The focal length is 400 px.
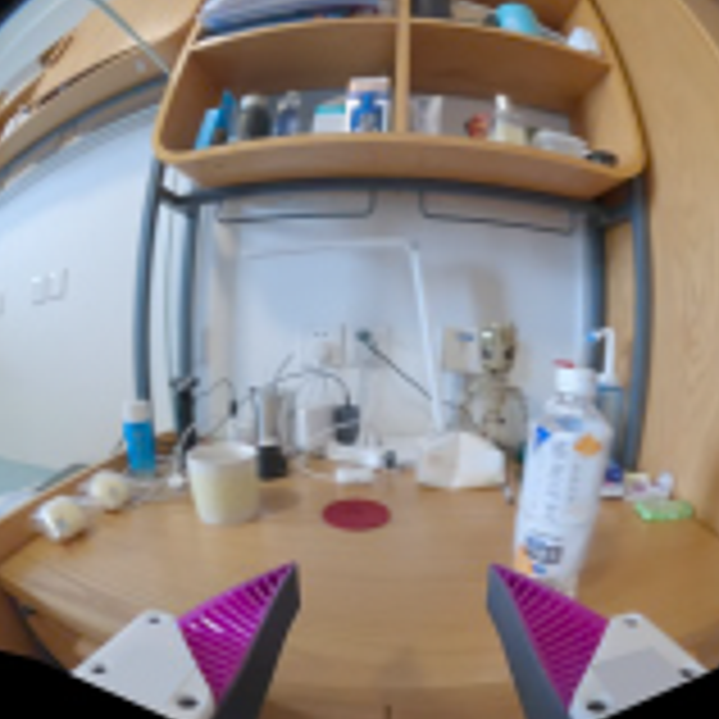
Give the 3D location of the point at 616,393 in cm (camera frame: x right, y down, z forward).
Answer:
(46.9, 4.9, 61.8)

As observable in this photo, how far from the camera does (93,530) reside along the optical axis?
382 millimetres

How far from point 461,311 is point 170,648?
0.758 metres

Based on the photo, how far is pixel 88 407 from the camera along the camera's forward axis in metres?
0.874

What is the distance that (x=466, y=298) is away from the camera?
2.507 ft

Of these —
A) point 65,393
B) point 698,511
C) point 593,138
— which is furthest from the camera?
point 65,393

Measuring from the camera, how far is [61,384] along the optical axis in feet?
2.886

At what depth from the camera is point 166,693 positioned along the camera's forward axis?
0.169 ft

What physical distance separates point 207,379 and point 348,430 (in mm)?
349

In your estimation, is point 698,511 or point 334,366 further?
point 334,366

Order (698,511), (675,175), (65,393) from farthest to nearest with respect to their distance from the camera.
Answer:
1. (65,393)
2. (675,175)
3. (698,511)

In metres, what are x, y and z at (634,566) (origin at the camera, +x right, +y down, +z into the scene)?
(0.285, 0.206, 0.295)

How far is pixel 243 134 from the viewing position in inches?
21.44

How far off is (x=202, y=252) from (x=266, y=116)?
1.160ft

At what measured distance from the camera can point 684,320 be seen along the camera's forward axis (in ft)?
1.431

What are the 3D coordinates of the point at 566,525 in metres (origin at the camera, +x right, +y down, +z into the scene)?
(0.142, 0.111, 0.230)

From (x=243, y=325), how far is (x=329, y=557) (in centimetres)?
55.8

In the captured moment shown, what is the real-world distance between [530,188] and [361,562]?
0.646 m

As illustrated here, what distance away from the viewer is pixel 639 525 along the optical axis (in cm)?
37.7

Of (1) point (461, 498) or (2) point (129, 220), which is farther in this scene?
(2) point (129, 220)

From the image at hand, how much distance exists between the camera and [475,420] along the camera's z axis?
740mm

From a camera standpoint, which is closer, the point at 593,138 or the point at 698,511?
the point at 698,511

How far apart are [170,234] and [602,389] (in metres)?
0.932
